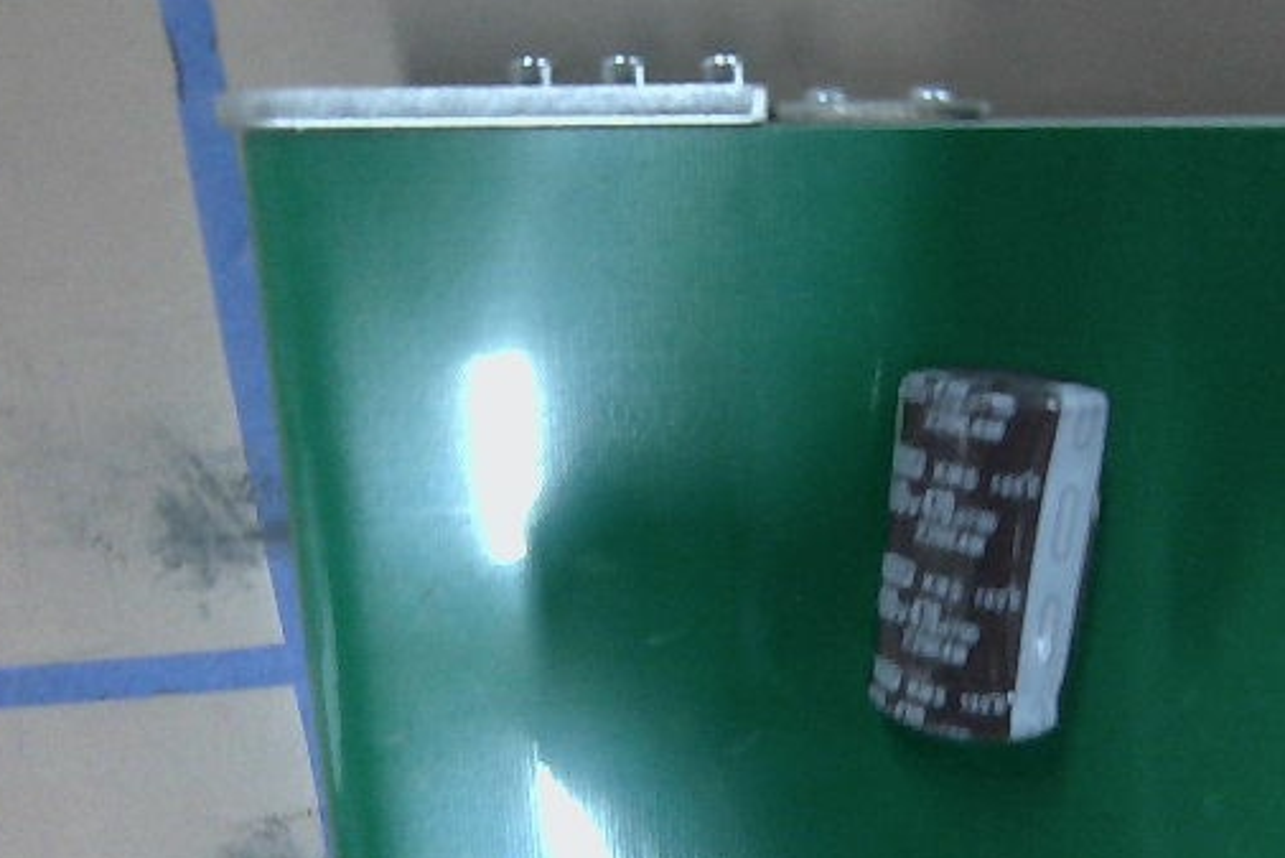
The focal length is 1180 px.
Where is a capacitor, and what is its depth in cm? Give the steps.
Location: (988, 558)
Edge pixels: (968, 739), (1007, 372)
Size in pixels = sqrt((1007 - 968)^2 + (739 - 372)^2) = 369 px
True size: about 6.1 cm
Depth = focal length * true size / size in pixels = 1180 * 6.1 / 369 = 19.5 cm
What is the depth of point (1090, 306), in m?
0.19
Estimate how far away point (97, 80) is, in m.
0.24
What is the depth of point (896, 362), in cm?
18.9
